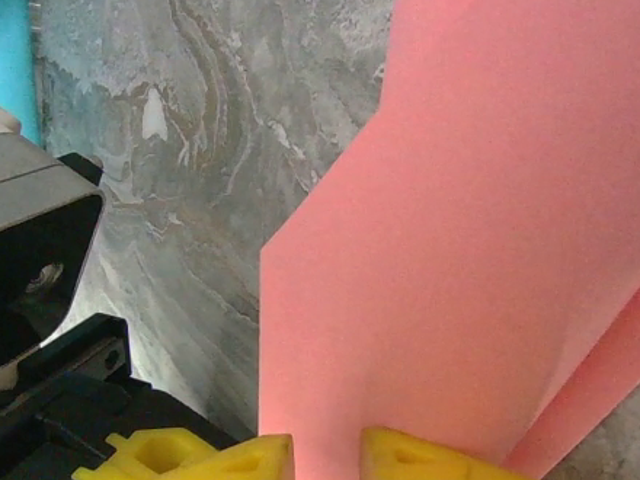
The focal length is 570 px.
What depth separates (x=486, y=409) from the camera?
8.5 cm

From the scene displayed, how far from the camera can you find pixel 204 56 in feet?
0.54

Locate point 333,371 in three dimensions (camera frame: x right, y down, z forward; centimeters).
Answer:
(0.3, 2.4, 10.3)

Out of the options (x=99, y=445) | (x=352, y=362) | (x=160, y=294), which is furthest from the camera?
(x=160, y=294)

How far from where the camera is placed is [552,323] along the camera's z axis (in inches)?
3.05

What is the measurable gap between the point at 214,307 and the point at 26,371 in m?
0.05

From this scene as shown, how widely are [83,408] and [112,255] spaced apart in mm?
112

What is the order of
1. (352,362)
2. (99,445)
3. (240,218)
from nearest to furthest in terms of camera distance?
(352,362) < (99,445) < (240,218)

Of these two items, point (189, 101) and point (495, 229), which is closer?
point (495, 229)

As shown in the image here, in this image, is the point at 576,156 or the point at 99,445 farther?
the point at 99,445

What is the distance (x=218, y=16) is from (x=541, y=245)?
4.65 inches

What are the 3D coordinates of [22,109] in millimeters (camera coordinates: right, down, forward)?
(-158, -69, 301)

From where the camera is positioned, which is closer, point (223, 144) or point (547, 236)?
point (547, 236)

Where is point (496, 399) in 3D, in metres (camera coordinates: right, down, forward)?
(0.026, 0.024, 0.084)

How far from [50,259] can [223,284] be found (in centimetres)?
6.3

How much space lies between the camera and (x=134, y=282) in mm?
221

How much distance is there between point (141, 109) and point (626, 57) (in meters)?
0.17

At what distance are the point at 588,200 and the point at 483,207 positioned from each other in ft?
0.05

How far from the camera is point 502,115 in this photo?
77 millimetres

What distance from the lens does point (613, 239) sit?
0.232 feet

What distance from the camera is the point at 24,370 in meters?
0.15

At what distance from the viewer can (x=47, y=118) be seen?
0.31 m

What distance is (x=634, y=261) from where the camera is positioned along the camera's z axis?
70 millimetres
